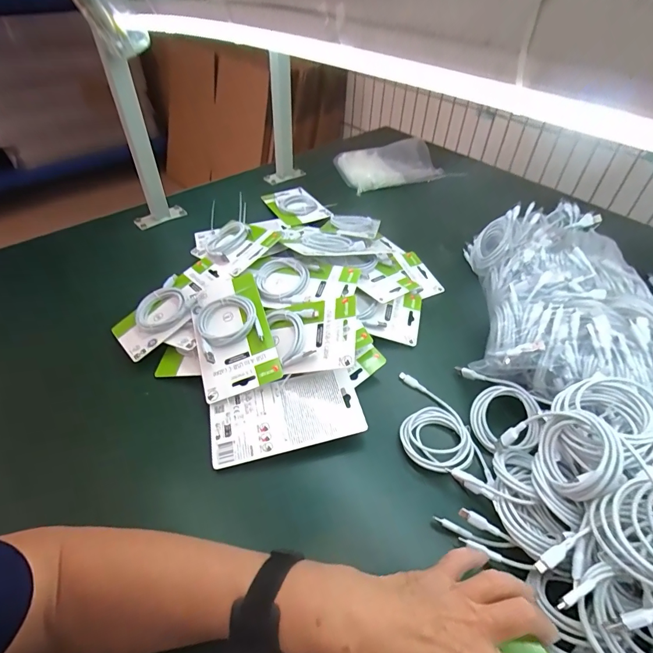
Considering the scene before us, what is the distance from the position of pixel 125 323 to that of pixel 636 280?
28.32 inches

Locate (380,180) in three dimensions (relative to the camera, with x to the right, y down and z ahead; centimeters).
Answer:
(12.2, -33.2, 89.4)

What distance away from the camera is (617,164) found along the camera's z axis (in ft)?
3.77

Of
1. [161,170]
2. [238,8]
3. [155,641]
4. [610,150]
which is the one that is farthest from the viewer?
[161,170]

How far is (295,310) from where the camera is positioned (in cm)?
54.3

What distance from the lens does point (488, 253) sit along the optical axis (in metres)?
0.65

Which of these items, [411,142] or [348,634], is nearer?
[348,634]

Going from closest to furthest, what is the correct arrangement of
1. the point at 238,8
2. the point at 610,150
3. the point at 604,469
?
the point at 604,469 → the point at 238,8 → the point at 610,150

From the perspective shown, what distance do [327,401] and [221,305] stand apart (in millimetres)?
204

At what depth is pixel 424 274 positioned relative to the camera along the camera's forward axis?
69.3 cm

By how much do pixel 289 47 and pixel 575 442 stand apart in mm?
476

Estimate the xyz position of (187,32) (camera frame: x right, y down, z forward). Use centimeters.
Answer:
(-18.2, -38.5, 51.7)

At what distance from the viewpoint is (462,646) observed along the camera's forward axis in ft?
0.90

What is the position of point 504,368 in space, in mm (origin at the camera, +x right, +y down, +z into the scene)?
(217, 51, 481)

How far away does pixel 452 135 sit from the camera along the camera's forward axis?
4.867ft

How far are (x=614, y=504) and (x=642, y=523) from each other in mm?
23

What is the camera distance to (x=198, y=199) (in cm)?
91.1

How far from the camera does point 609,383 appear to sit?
1.327 feet

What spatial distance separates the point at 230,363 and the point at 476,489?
1.074 feet

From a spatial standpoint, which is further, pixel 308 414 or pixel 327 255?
pixel 327 255

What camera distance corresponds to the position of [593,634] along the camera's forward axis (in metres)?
0.31

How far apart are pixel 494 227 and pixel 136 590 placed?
0.67 m
